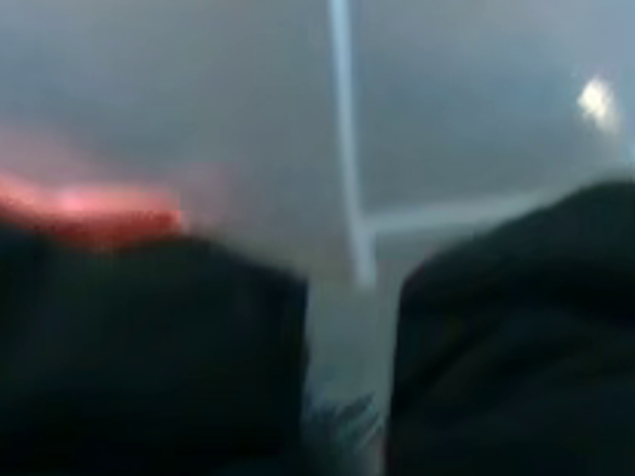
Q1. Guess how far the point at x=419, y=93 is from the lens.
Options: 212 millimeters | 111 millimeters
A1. 212 millimeters

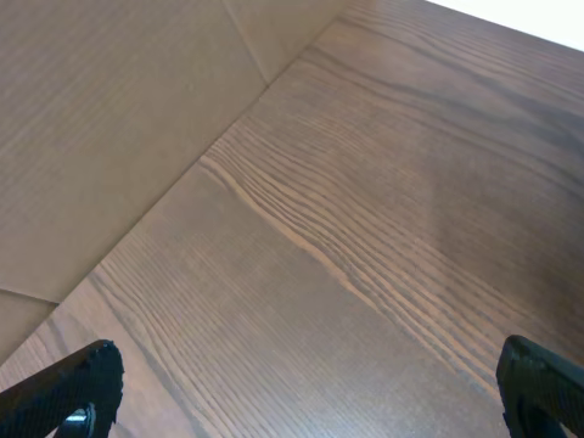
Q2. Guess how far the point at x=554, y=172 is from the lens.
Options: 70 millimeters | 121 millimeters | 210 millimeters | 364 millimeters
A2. 364 millimeters

